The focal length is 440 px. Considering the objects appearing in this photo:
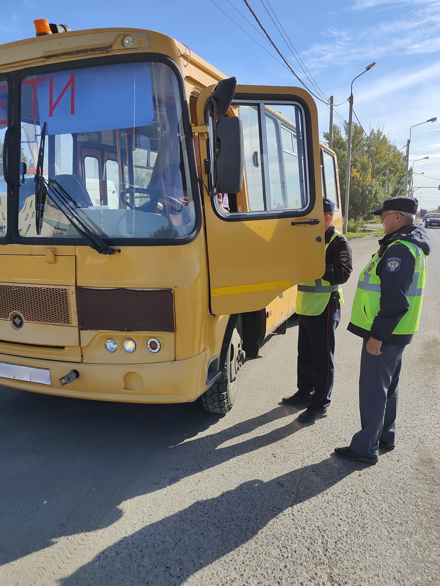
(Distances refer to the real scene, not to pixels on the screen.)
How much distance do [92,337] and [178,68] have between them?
6.03 feet

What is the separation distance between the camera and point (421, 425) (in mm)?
3763

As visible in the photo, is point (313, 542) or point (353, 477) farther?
point (353, 477)

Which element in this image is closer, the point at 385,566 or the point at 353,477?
the point at 385,566

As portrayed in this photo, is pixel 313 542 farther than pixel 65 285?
No

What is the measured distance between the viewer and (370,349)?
3.02 m

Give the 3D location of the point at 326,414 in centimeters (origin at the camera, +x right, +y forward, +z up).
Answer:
(95, 396, -108)

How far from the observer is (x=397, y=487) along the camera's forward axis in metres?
2.90

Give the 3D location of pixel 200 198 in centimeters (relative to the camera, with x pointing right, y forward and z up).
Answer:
(-13, 292, 63)

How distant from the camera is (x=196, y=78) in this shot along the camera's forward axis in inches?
119

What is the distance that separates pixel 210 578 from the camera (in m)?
2.16

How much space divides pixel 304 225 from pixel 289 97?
915 mm

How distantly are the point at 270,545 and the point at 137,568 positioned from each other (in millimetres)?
694

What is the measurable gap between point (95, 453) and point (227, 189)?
82.8 inches

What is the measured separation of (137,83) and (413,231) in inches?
81.1

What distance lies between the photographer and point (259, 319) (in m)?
3.91

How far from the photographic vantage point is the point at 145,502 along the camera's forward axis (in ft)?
8.93

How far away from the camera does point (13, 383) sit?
127 inches

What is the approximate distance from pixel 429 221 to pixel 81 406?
2026 inches

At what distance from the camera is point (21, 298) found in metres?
3.08

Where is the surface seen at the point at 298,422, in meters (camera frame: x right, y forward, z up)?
(0.67, 3.80, -1.11)
